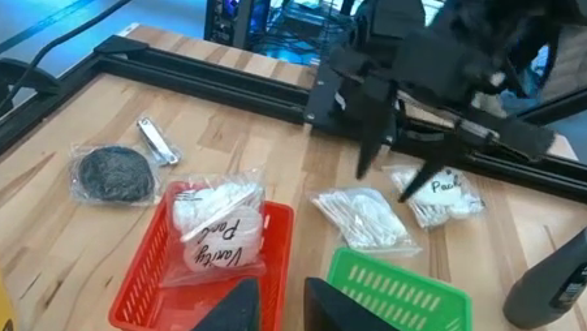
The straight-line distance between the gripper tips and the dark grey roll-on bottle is 35 cm.
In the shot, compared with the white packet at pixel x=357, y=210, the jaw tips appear lower.
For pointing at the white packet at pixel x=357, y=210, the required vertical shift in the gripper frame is down.
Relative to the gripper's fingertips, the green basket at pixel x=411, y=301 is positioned 13 cm to the right, 13 cm down and 21 cm forward.
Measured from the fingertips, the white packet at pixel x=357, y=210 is 37 cm away.
